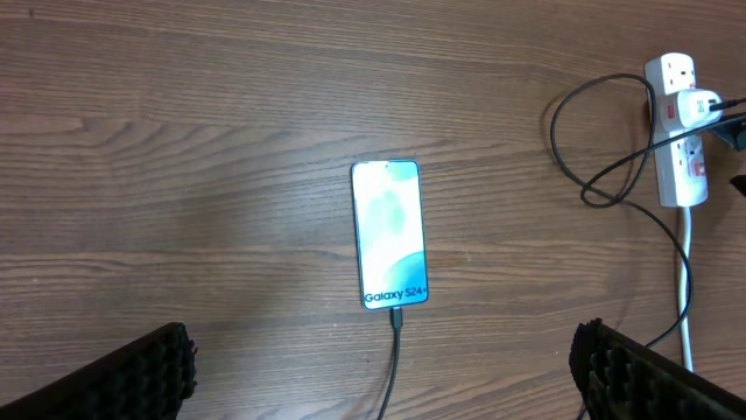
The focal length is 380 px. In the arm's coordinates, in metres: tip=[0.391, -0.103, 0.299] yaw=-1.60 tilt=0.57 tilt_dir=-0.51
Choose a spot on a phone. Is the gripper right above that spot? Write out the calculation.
Phone: at (392, 258)
Going straight down, the gripper lands at: (286, 255)
Gap right in the image ≈ 0.111 m
Gap up in the image ≈ -0.004 m
Image right, in the arm's axes = (cos(yaw), sin(yaw)) = (cos(-1.60), sin(-1.60)) = (-0.029, -1.000)
Image up, in the arm's axes = (-sin(yaw), cos(yaw)) = (1.000, -0.029)
Move = gap right * image right + gap up * image up = 0.111 * (-0.029, -1.000) + (-0.004) * (1.000, -0.029) = (-0.007, -0.111) m
Goal = tip + move = (0.391, -0.103) + (-0.007, -0.111) = (0.384, -0.214) m
Distance to move = sqrt((-0.007)^2 + (-0.111)^2) = 0.111 m
Lined up (within 0.02 m)? 0.111 >= 0.02, so no
